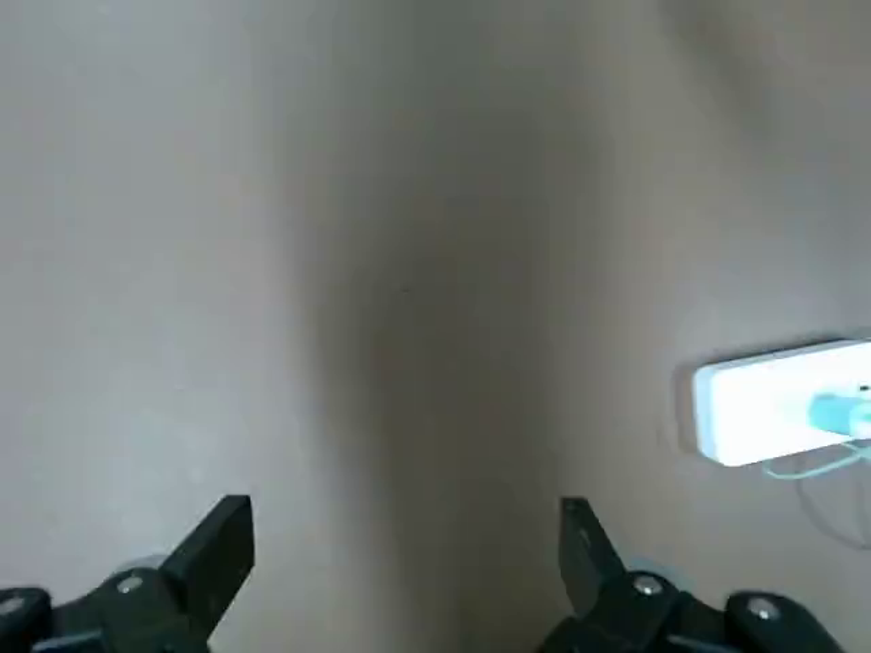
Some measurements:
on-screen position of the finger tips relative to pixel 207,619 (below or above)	Above
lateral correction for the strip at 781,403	Right
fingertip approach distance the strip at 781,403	30.8 cm
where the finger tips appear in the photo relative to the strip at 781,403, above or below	Below
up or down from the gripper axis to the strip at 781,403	Down
